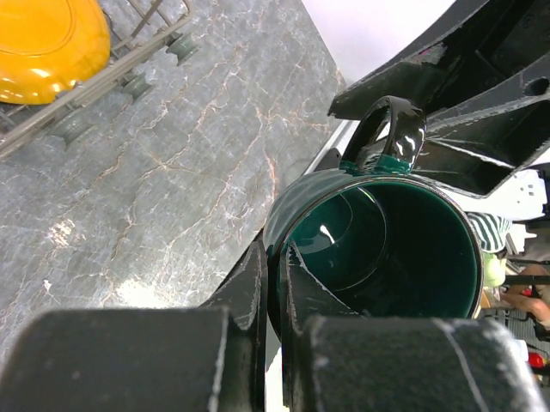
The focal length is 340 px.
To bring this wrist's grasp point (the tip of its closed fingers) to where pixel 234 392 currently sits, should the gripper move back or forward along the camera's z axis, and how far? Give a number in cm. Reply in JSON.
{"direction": "back", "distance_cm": 10.1}

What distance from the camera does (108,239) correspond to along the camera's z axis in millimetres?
304

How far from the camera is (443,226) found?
145 millimetres

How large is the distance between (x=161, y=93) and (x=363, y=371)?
0.383 m

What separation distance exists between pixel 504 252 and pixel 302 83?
117.4 centimetres

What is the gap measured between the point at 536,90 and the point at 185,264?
31.6cm

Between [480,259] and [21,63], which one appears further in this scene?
[21,63]

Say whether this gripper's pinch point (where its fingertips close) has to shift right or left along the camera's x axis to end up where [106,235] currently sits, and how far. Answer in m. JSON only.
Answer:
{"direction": "left", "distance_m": 0.155}

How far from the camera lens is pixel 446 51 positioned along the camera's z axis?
181 mm

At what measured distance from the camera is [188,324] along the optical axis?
34 millimetres

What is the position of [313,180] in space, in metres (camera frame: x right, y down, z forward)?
(0.014, -0.011, 0.146)

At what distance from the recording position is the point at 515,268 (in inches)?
115.69

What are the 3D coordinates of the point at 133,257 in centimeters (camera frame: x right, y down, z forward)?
(-13.8, 4.8, 31.7)

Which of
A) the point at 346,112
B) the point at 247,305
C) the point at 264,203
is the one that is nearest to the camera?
the point at 247,305

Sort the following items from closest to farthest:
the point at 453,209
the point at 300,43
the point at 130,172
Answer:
the point at 453,209
the point at 130,172
the point at 300,43

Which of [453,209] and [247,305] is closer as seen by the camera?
[247,305]

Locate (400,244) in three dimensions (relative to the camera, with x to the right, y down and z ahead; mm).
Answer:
(64, 20, 179)

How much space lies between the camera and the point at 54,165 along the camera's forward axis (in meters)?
0.283

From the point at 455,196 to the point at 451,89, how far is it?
10.92 inches

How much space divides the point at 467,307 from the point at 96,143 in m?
0.316

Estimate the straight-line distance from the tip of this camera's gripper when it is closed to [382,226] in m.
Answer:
0.070

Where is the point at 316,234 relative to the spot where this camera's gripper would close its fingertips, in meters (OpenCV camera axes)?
(0.022, -0.004, 0.035)

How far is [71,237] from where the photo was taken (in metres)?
0.284

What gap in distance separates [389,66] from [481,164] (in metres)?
0.075

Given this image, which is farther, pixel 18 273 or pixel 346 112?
pixel 18 273

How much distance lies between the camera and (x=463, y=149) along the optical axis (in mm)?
169

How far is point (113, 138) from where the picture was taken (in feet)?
1.052
